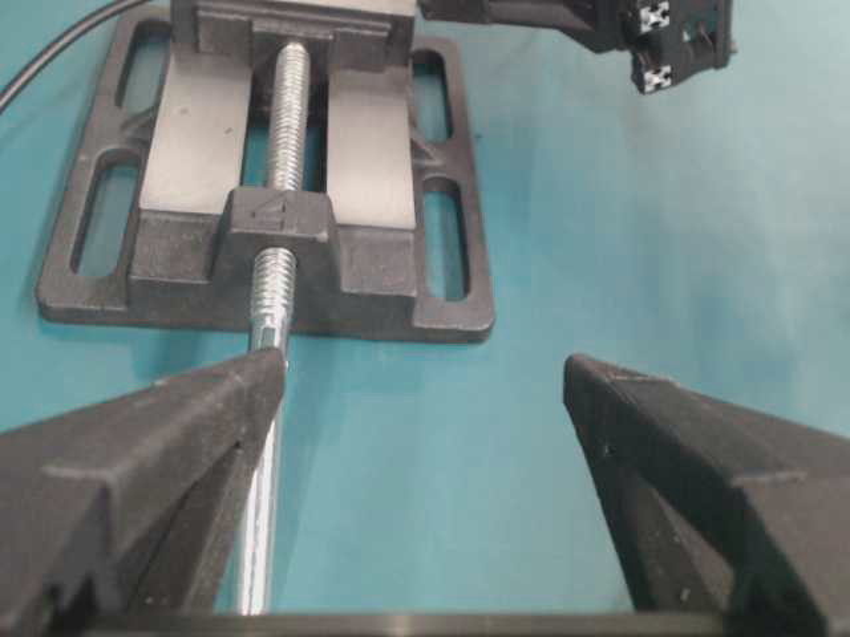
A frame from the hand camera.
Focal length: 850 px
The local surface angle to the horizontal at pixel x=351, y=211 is 4 deg.
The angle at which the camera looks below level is 52 deg.
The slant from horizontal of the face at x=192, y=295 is 88 deg.
